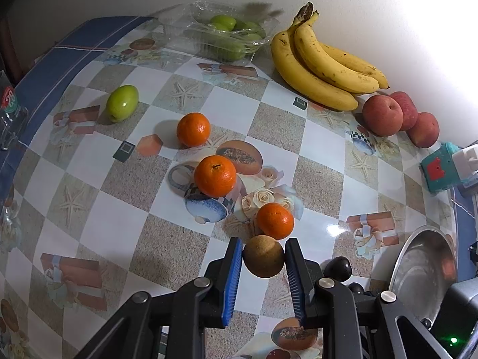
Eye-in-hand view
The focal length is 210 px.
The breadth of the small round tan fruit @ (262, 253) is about 1.0 inches.
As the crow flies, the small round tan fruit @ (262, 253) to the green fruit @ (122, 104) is 8.5 inches.
